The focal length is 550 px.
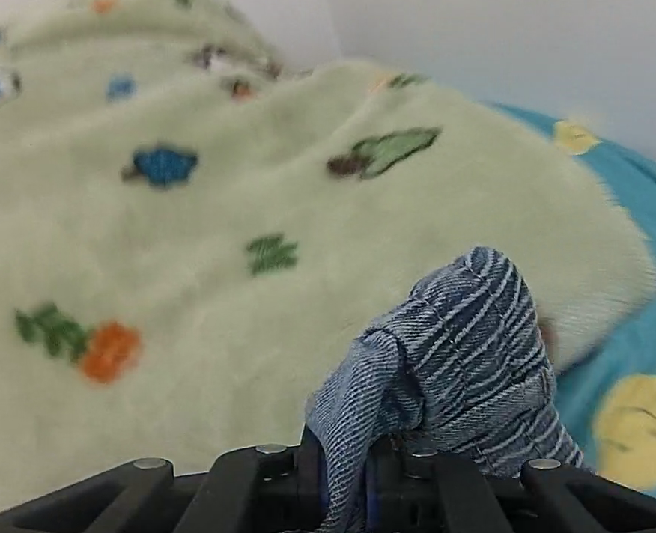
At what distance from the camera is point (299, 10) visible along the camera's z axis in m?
0.89

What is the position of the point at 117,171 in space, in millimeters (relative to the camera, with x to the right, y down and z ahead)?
(-155, -70, 389)

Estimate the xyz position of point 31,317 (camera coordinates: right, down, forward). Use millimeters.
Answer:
(-182, 30, 309)

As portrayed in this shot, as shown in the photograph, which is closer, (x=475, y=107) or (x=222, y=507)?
(x=222, y=507)

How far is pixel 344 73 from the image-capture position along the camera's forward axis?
0.53 meters

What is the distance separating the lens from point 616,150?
465 millimetres

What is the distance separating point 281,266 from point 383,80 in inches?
10.66

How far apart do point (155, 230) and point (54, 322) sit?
0.09 meters

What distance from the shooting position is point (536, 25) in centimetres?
49.5

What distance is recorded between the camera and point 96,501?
0.07m

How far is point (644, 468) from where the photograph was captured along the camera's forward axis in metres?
0.22

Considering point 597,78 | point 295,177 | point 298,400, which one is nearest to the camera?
point 298,400

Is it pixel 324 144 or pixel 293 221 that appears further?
pixel 324 144

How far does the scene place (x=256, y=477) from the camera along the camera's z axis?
0.09 meters

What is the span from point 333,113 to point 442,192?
0.560 feet

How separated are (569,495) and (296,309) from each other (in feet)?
0.71

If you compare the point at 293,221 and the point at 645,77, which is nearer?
the point at 293,221

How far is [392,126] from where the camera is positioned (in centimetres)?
40.7

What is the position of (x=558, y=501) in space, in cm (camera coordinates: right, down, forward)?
(3.3, 3.4, 7.2)

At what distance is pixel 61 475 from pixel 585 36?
0.53m

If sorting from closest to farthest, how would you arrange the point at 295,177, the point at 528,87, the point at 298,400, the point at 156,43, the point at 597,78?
the point at 298,400 → the point at 295,177 → the point at 597,78 → the point at 528,87 → the point at 156,43

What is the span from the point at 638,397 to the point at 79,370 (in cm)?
30.1

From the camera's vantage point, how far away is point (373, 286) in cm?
28.3
